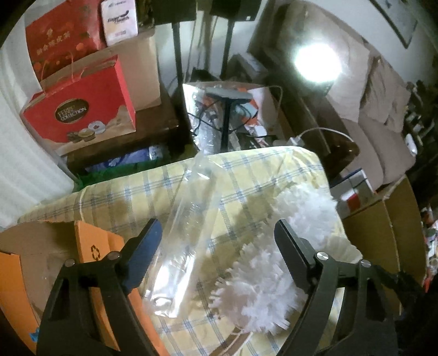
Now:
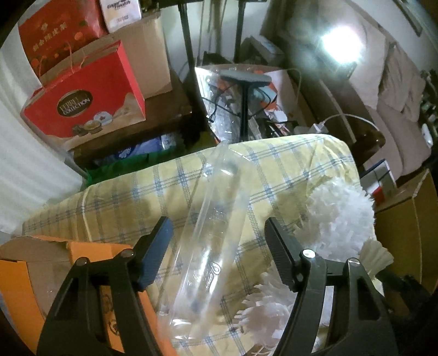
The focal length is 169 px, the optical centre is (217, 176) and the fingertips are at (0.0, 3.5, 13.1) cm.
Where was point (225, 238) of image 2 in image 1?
[201, 232]
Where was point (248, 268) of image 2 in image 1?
[222, 258]
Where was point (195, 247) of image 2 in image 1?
[173, 239]
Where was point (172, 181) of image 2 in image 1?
[159, 183]
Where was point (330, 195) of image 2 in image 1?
[292, 196]
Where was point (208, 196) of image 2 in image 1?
[187, 197]
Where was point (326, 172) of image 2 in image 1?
[293, 178]
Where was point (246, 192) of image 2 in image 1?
[220, 194]
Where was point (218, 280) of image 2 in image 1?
[195, 268]
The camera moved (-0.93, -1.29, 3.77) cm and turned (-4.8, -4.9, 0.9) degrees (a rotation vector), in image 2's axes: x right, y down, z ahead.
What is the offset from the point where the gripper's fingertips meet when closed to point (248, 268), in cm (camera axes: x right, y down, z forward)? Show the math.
Same point in image 1: (222, 258)
Lens distortion: too large to triangulate
Estimated depth ~ 15.3 cm
Right of the camera ~ 3.2 cm
Down from the camera ~ 9.4 cm
Offset = (right, down, depth) - fingertips = (3.2, 9.4, 15.3) - (0.0, 3.5, 13.1) = (3.2, 5.9, 2.2) cm
Between the fingers? no
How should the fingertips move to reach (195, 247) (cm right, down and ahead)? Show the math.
Same point in image 1: (173, 239)
Lens distortion: small
With the camera's turn undone = (173, 239) rotated by (4.8, 4.9, -0.9) degrees = (190, 223)
Disparity in y = 223 - 247 = -24 px
Pixels from centre = 223 - 176 = 47 px
Depth = (focal length * move down - pixels from centre * move ahead) / disparity = (169 * (-1.29) - 47 * 3.77) / (-24) = (-218.01 - 177.19) / (-24) = -395.2 / (-24) = 16.5 cm
Right of the camera ~ -2.4 cm
Down from the camera ~ 7.4 cm
Offset = (right, down, depth) - fingertips = (-2.4, 7.4, 16.5) - (0.0, 3.5, 13.1) = (-2.4, 3.9, 3.4) cm
Between the fingers? no
